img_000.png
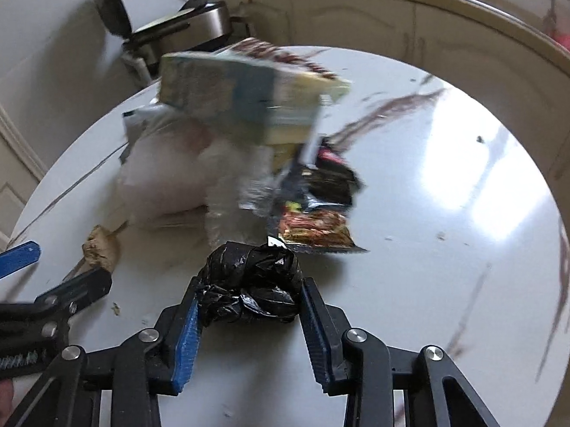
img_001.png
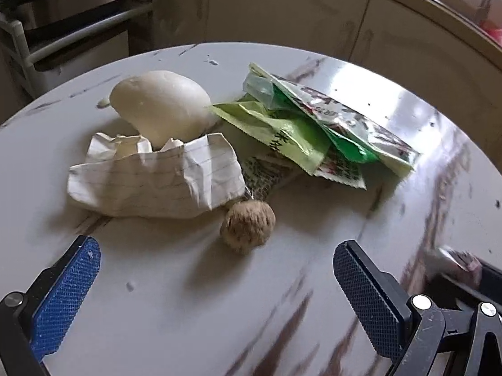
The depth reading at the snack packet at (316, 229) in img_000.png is 11.6 cm.
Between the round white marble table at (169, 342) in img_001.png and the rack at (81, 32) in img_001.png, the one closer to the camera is the round white marble table.
